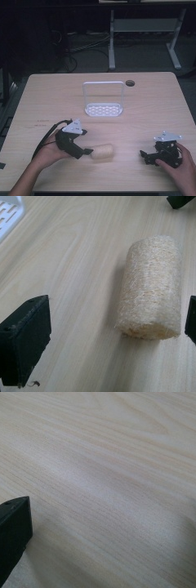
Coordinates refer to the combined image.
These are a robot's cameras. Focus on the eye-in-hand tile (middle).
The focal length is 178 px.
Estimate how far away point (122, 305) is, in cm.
13.5
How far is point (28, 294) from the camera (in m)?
0.17
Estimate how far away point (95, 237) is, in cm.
21.2
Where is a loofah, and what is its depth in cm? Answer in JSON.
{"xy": [152, 287], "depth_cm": 12.6}
